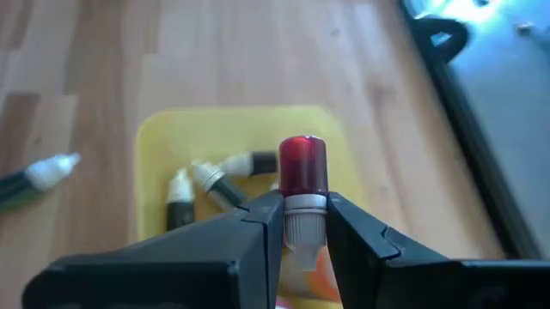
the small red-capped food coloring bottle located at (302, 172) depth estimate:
0.10 meters
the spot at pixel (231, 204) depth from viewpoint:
0.19 meters
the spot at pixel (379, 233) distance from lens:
0.07 meters
